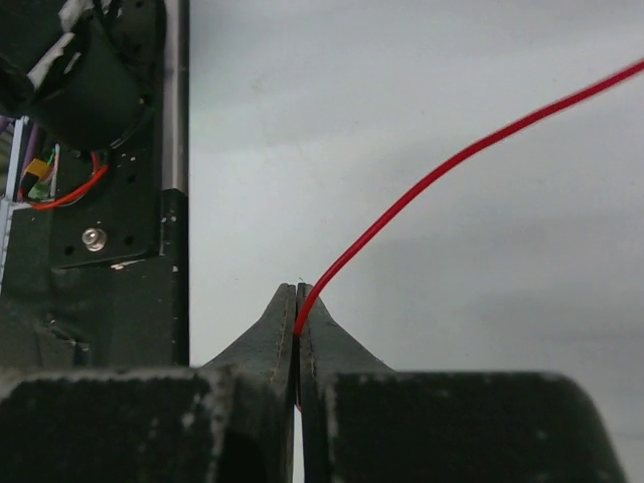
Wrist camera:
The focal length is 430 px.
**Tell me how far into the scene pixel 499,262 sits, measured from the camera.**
Around 21.9 cm.

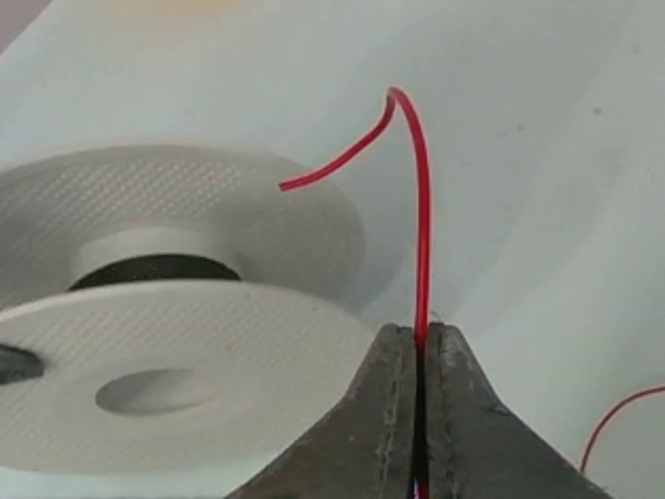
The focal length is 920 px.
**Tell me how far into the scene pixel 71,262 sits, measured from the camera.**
Around 40.6 cm.

